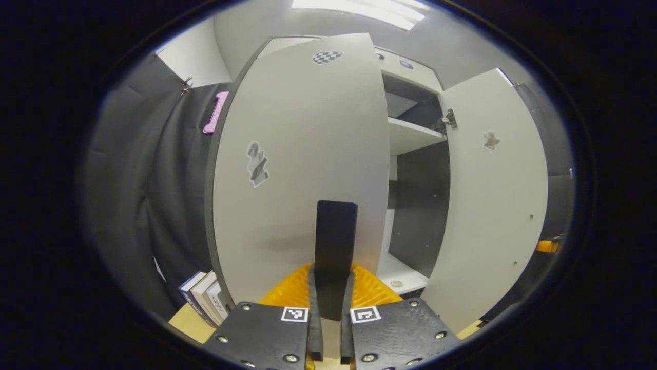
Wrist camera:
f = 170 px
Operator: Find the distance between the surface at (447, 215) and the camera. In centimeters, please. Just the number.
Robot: 32.3
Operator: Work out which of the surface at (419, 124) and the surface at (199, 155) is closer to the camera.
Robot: surface at (419, 124)
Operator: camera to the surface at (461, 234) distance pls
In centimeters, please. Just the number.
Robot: 26.2
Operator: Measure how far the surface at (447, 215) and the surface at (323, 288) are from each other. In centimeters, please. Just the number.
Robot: 37.3
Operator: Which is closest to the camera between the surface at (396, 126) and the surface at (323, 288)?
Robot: surface at (323, 288)
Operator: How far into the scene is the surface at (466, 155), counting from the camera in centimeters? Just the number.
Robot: 26.4
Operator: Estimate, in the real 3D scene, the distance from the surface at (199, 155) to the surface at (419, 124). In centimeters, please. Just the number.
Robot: 95.5
